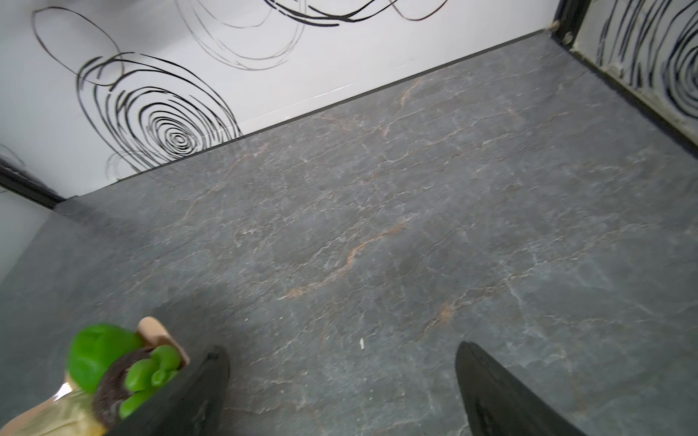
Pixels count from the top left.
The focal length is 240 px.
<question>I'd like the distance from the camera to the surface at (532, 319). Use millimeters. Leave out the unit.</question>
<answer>207</answer>
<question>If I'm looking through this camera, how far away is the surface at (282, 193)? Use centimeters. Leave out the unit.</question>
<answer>38.4</answer>
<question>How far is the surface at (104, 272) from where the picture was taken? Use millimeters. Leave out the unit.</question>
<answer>424</answer>
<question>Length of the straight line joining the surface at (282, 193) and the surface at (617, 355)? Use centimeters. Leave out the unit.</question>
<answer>38.3</answer>
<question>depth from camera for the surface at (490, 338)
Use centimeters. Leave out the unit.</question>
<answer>20.9</answer>
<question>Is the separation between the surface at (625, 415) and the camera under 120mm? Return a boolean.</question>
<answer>false</answer>
